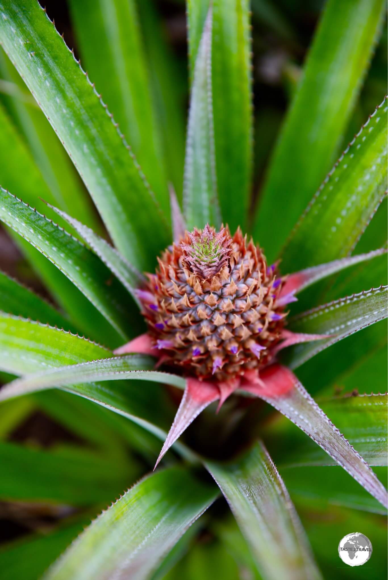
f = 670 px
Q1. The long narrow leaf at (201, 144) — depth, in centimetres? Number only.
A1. 36.5

